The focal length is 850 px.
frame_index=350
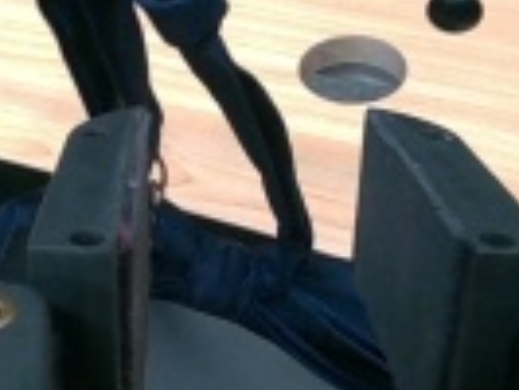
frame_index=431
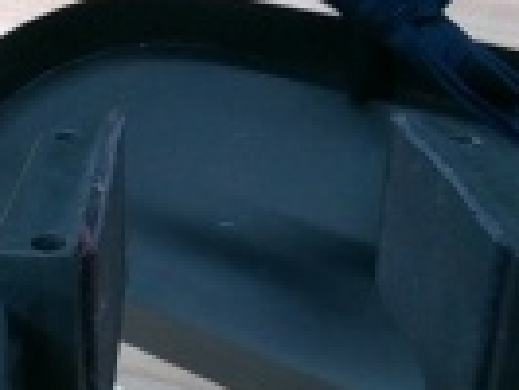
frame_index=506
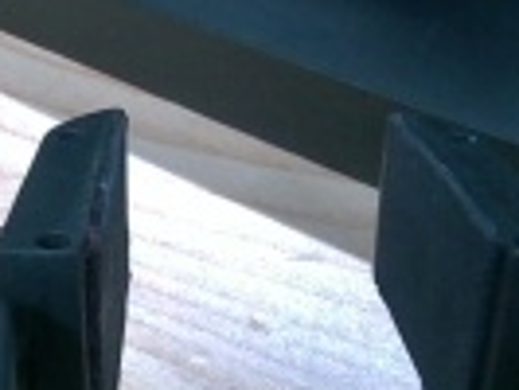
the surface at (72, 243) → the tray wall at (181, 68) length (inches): 3.7
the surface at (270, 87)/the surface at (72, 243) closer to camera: surface at (72, 243)
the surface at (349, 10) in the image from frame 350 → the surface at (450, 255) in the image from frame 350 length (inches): 14.3
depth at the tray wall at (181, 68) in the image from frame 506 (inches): 6.4
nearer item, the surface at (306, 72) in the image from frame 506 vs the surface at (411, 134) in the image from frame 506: surface at (411, 134) in the image from frame 506
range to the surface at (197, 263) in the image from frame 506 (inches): 6.2
